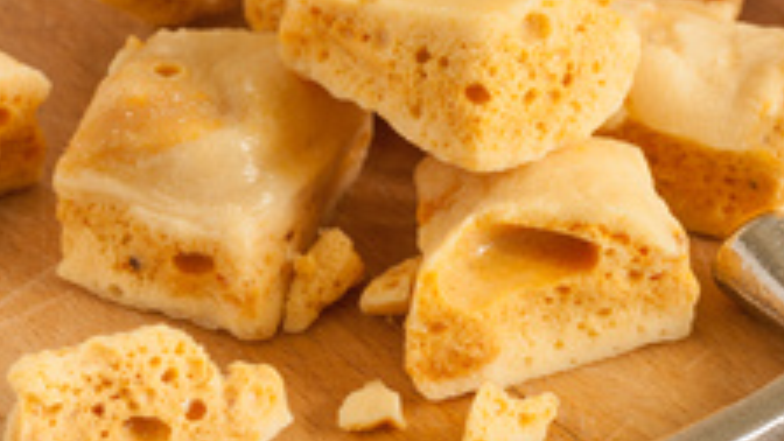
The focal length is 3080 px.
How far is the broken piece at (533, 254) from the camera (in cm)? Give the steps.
Endpoints: (411, 292), (699, 291)
Real size: about 4.2 cm
Apparent size = sqrt((699 - 411)^2 + (292 - 291)^2) = 288 px
Depth = focal length * real size / apparent size = 3080 * 4.2 / 288 = 44.9 cm
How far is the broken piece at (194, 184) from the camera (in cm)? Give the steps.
Endpoints: (273, 37), (132, 309)
Real size: about 4.7 cm
Apparent size = sqrt((273 - 132)^2 + (309 - 37)^2) = 306 px
Depth = focal length * real size / apparent size = 3080 * 4.7 / 306 = 47.3 cm
